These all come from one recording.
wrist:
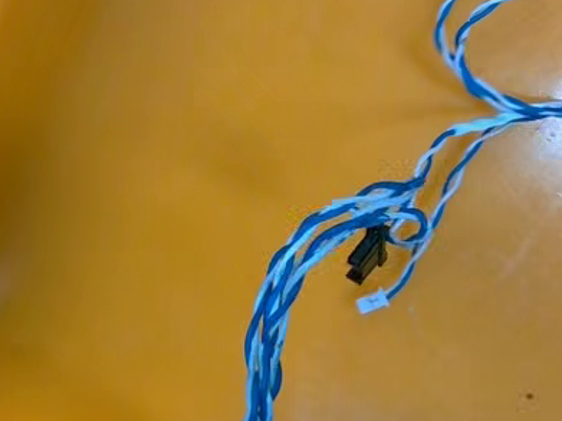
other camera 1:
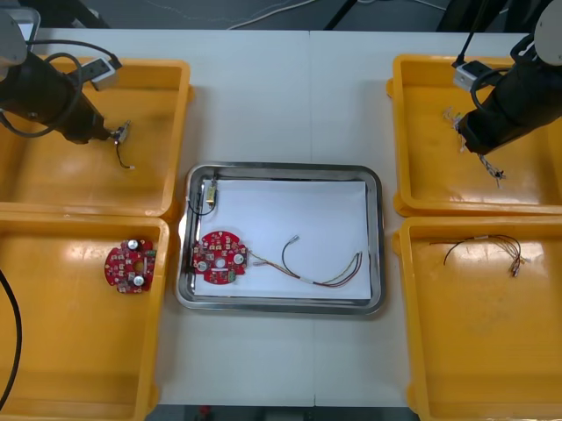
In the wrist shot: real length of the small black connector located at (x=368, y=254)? Probably 0.019 meters.
